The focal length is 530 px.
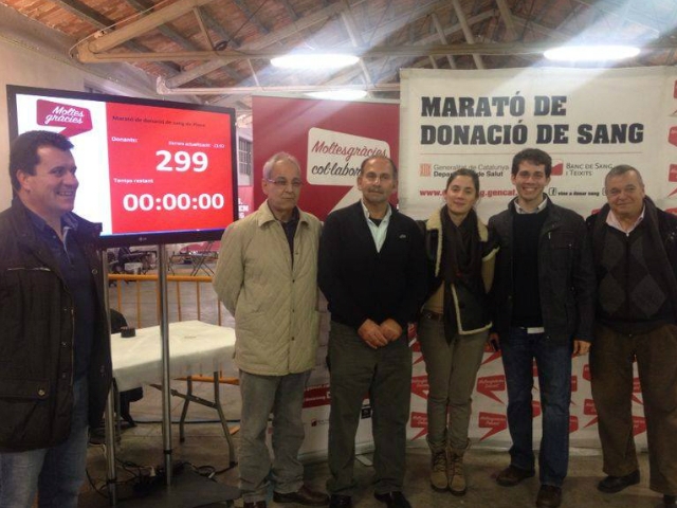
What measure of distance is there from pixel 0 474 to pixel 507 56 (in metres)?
12.9

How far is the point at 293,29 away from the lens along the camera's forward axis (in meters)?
9.24

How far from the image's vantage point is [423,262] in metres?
2.54

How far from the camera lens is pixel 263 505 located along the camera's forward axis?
99.9 inches

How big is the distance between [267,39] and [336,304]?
26.8ft

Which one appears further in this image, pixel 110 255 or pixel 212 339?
pixel 110 255

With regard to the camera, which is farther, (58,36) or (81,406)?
(58,36)

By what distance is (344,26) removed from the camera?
991cm

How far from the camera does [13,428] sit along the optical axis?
156 cm

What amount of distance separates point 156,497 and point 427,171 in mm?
2278

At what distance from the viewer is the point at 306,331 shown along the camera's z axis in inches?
98.9

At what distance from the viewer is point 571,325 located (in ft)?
8.45

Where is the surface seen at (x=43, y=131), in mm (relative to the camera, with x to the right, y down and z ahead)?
(-945, -392, 1700)

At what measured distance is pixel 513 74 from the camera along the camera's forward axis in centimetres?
312

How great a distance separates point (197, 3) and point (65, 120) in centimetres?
605

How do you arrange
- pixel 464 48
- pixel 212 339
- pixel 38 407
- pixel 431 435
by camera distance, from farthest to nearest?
1. pixel 464 48
2. pixel 212 339
3. pixel 431 435
4. pixel 38 407

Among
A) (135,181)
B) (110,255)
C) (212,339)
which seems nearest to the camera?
(135,181)

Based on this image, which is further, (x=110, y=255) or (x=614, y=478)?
(x=110, y=255)

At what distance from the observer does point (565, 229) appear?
2.57 metres

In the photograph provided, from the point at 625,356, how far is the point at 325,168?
6.27 feet

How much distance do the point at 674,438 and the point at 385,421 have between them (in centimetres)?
141

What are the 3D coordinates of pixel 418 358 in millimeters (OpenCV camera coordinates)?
(498, 650, 3307)

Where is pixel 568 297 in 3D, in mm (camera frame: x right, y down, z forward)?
(1117, 213, 2572)
